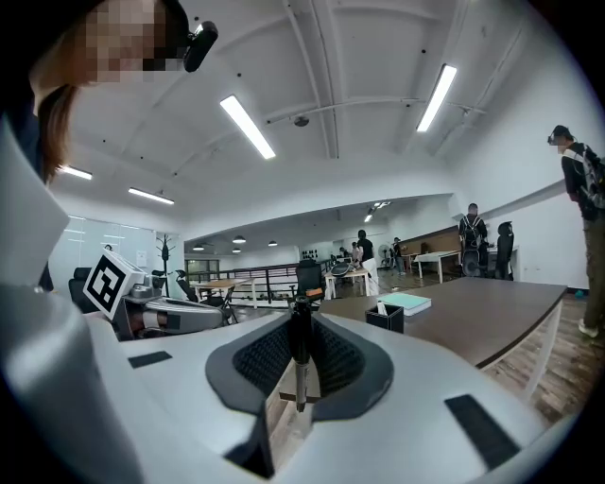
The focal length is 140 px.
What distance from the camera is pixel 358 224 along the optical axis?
17.521 feet

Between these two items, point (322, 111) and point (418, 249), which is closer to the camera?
point (322, 111)

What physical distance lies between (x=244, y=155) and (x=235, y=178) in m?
0.968

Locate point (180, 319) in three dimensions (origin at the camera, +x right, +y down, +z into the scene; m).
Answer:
(-0.153, 0.097, 0.131)

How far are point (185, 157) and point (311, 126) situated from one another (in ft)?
9.835

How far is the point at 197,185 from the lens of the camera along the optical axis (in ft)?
11.966

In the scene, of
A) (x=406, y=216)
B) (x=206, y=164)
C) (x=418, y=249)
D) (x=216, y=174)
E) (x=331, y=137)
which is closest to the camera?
(x=331, y=137)

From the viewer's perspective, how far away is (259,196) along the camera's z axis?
3.484 meters

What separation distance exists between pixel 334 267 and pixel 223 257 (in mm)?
4606

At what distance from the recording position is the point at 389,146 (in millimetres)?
2741

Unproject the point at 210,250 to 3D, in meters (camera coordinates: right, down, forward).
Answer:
(-3.663, 0.319, 5.036)

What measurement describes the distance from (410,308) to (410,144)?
11.313 feet

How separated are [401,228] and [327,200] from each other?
13.527 ft

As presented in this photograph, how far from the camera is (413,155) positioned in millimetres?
2638

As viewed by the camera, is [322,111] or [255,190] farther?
[255,190]

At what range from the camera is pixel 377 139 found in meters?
2.553

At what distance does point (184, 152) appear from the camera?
2417mm

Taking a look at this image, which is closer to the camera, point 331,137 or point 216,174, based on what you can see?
point 331,137

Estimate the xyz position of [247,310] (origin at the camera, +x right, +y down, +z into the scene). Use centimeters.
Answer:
(-134.6, 164.3, 309.7)

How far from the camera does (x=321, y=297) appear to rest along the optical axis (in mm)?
2345

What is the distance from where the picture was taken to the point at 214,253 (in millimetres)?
5069

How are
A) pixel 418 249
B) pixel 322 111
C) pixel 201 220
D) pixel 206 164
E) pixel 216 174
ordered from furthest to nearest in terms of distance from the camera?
pixel 418 249
pixel 201 220
pixel 216 174
pixel 206 164
pixel 322 111

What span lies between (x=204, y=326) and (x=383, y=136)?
3.829 m
